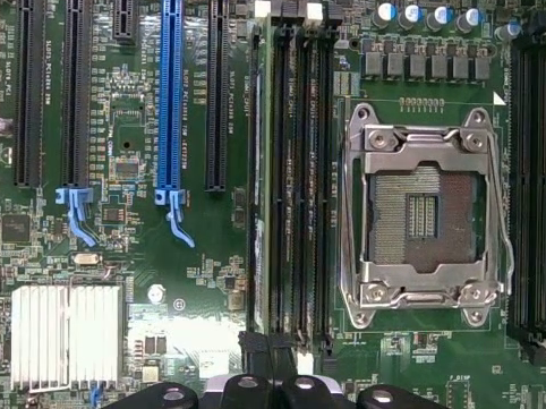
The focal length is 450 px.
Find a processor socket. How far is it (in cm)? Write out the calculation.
Position in the image: (421, 210)
Edge pixels: (424, 127), (426, 308)
Apparent size = sqrt((426 - 424)^2 + (308 - 127)^2) = 181 px
Actual size ≈ 8.4 cm
Depth = focal length * actual size / apparent size = 450 * 8.4 / 181 = 20.9 cm
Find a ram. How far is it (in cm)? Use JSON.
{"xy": [266, 187], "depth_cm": 17.9}
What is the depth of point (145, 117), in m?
0.202
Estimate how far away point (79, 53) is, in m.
0.195
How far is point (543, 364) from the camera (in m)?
0.199
